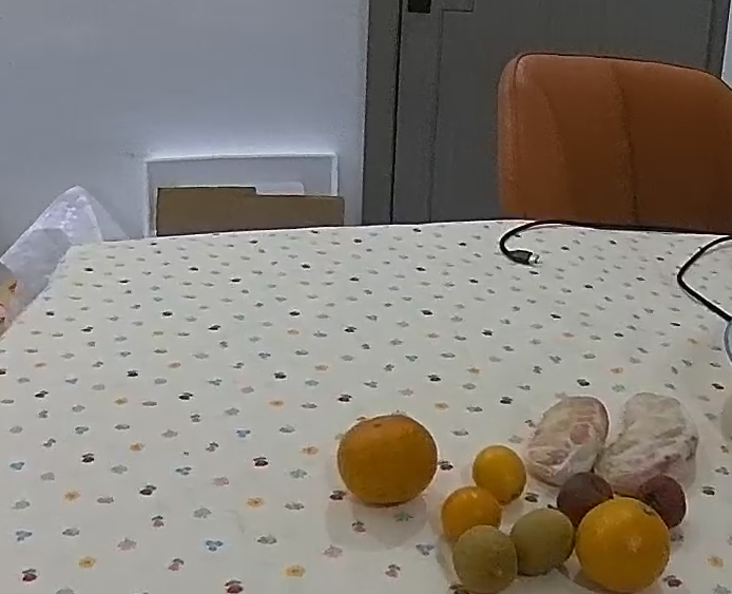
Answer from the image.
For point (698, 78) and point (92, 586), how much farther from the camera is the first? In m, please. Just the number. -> 0.650
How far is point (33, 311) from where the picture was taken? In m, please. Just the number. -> 0.544
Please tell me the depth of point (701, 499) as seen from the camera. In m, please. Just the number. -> 0.343
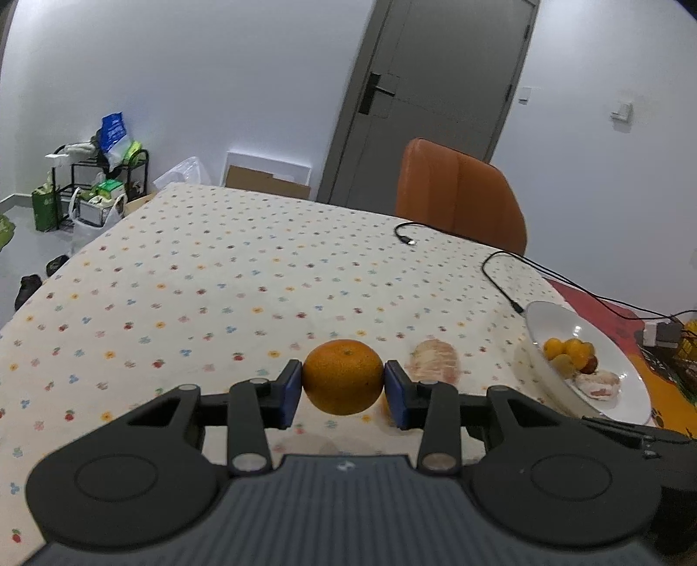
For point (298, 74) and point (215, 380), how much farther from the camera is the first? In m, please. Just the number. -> 1.162
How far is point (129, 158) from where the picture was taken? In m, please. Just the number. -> 1.304
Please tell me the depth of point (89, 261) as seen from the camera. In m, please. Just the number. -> 0.242
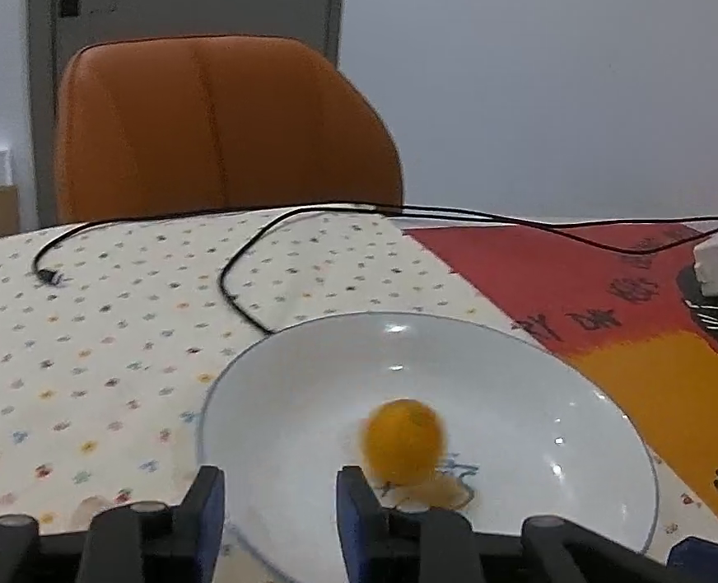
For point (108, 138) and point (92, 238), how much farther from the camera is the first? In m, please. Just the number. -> 0.080
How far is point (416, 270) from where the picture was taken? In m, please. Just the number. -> 0.504
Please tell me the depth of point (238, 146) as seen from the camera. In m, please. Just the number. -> 0.738
